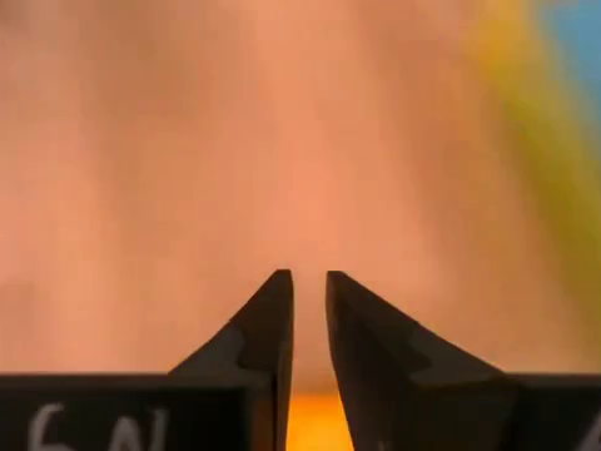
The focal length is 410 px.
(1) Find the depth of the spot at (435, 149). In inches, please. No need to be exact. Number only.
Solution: 10
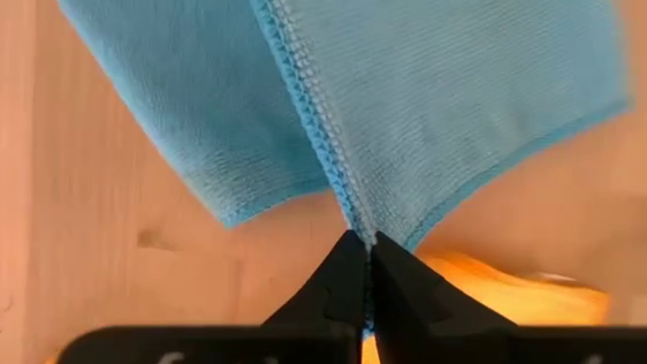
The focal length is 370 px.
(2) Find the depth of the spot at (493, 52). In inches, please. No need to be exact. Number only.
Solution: 6
